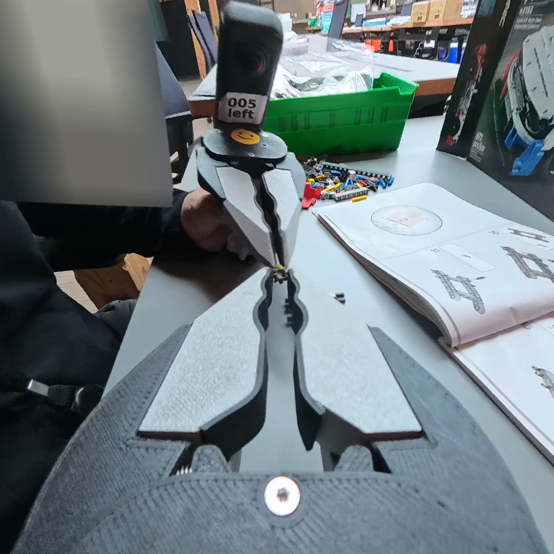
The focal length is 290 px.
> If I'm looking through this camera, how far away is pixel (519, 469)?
about 6.1 inches
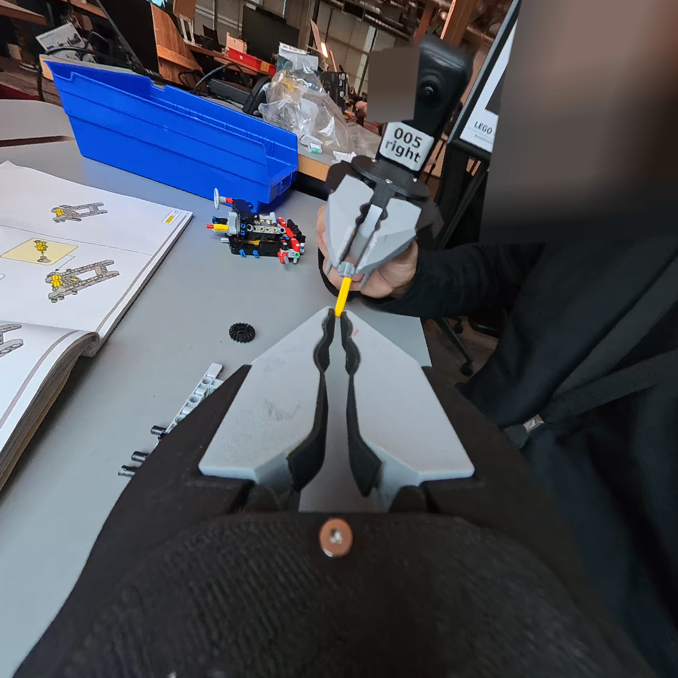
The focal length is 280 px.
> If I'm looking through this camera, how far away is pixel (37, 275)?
about 8.8 inches
